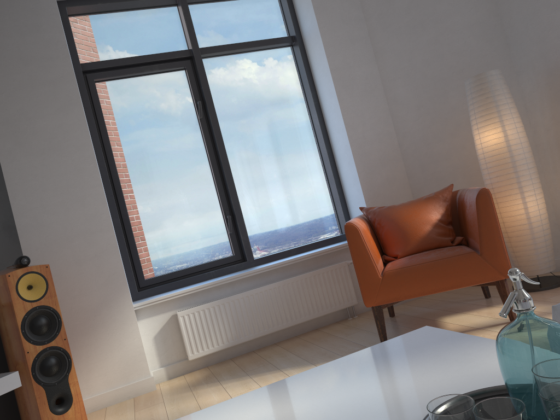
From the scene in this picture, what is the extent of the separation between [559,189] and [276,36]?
2.67m

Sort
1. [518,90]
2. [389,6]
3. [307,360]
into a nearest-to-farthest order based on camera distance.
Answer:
[307,360] → [518,90] → [389,6]

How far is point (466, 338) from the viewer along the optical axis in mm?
1365

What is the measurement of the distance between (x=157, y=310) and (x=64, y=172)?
117 centimetres

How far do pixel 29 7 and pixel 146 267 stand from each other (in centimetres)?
204

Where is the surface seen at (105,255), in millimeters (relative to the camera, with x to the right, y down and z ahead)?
(-1203, 315, 3349)

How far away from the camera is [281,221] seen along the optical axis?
4.25 m

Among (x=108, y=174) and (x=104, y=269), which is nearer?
(x=104, y=269)

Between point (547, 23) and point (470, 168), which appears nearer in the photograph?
point (547, 23)

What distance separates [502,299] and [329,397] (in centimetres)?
201

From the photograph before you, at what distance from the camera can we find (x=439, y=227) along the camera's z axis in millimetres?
3162

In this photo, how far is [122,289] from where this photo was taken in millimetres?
3359

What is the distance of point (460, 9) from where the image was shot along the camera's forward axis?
3837 millimetres

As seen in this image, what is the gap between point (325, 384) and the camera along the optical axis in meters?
1.29

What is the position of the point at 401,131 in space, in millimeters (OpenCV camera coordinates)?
(1035, -668, 4125)

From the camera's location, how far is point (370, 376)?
1267mm

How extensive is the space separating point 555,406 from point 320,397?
0.60 metres

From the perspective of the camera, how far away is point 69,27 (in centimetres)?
376

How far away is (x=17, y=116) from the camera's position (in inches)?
129

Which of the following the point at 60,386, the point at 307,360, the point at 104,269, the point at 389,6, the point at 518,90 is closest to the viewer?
the point at 60,386

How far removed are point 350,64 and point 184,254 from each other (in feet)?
6.91

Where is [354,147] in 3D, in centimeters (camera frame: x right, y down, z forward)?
(61, -51, 402)
